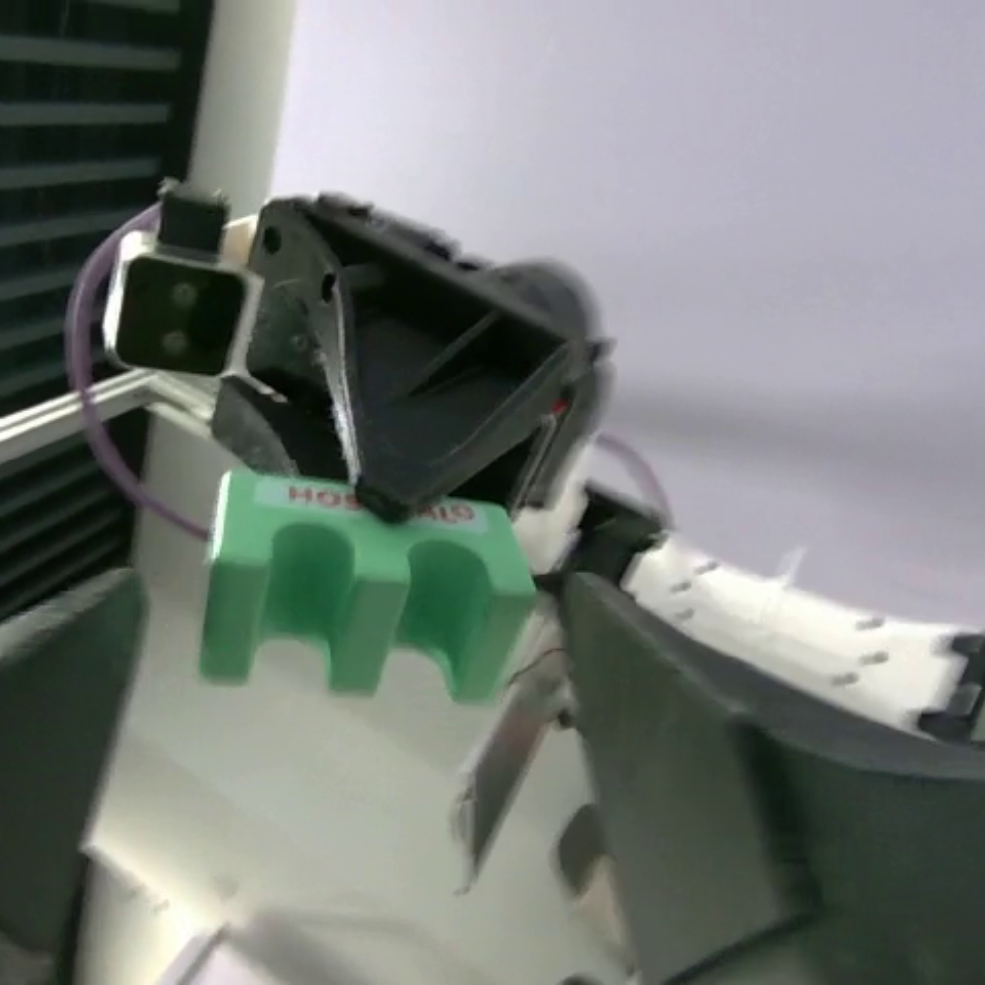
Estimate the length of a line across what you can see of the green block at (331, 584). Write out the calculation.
True size ≈ 5.7 cm
Endpoints: (210, 574), (535, 603)
Size in the image = √((535 - 210)² + (603 - 574)²) = 326 px
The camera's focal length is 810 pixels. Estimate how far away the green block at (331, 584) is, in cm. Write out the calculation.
Depth = focal length × true size / size in the image = 810 × 5.7 / 326 = 14.2 cm
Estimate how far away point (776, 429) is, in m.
0.71
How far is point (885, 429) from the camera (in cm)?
67.2
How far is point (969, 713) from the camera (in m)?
0.41
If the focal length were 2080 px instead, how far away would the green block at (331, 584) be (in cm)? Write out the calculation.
Depth = focal length × true size / size in the image = 2080 × 5.7 / 326 = 36.4 cm
